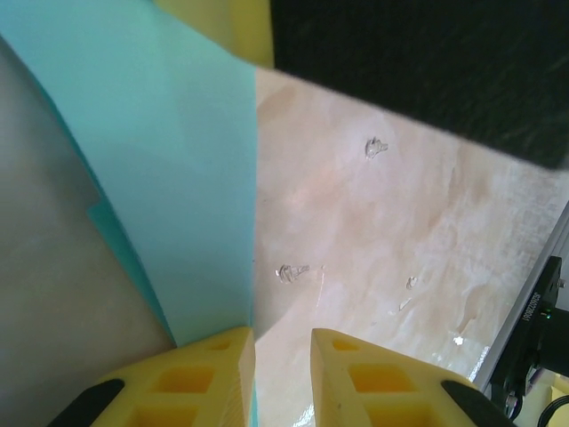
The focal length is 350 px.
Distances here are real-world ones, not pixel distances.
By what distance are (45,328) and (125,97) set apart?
1.74 inches

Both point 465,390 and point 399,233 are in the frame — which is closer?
point 465,390

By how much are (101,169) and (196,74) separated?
0.090 feet

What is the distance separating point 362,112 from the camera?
0.115m

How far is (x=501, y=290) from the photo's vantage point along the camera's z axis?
0.278m

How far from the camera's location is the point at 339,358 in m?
0.072

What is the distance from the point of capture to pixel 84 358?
0.067 meters

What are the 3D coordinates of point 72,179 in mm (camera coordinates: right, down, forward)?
(-36, -7, 61)

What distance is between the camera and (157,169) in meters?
0.071

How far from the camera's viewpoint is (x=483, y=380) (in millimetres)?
287

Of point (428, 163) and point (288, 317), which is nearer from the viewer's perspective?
point (288, 317)

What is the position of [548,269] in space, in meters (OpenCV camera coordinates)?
(0.295, 0.057, 0.379)

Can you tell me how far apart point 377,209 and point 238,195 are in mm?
65

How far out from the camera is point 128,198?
0.068 meters

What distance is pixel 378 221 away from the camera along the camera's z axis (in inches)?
5.20

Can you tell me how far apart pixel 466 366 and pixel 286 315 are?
0.667 feet

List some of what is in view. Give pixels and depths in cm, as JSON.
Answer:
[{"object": "paper", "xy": [187, 178], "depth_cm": 7.5}]

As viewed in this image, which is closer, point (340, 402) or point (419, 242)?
point (340, 402)
